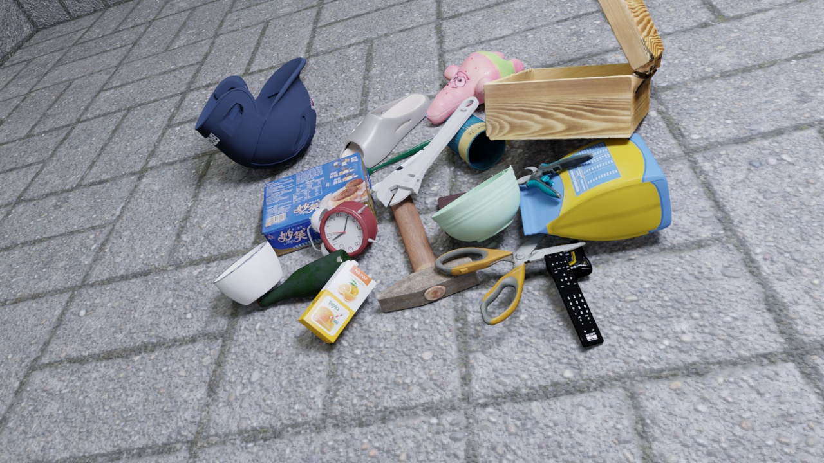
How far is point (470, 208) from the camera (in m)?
0.900
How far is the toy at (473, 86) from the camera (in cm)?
126.8
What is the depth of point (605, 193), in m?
0.852
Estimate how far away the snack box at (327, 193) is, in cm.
113.3
